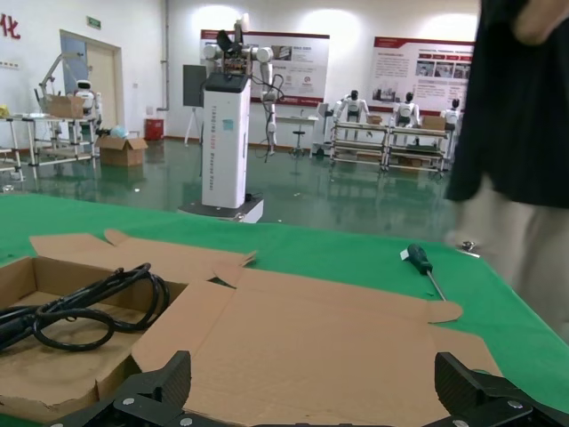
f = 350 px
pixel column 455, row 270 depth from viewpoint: 0.66 m
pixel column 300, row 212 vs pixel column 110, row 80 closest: pixel column 300, row 212
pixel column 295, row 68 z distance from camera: 6.39 m
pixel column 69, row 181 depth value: 4.10 m
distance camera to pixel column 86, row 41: 5.47 m
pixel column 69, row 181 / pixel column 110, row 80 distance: 2.73 m
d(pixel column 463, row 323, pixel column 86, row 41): 6.71 m
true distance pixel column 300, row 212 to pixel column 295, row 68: 3.86 m
